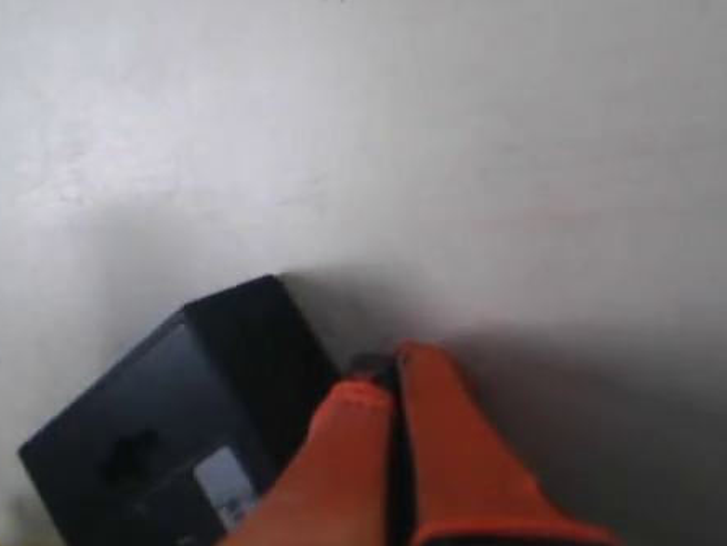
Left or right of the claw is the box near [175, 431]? left
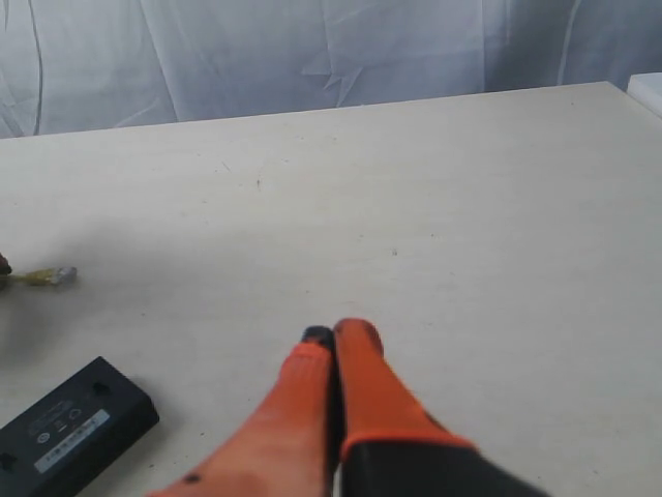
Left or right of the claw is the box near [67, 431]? left
